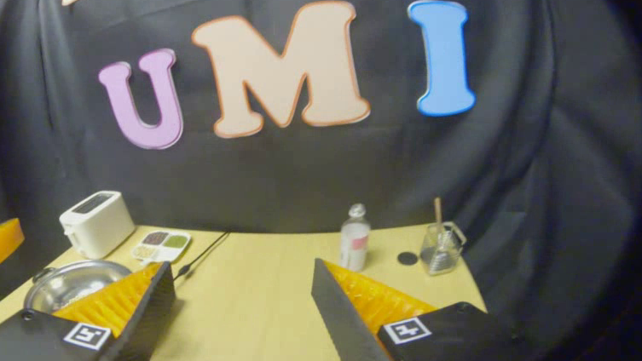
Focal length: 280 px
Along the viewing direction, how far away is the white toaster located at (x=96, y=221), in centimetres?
Approx. 58.9 centimetres
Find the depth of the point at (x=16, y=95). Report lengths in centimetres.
Approx. 45.1 centimetres
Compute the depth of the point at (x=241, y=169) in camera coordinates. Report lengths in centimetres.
Approx. 67.9 centimetres
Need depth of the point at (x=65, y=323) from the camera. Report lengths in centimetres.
Approx. 5.2 centimetres
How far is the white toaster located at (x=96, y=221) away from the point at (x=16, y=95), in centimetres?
Approx. 63.7 centimetres
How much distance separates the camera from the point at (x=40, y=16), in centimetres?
Approx. 40.9 centimetres
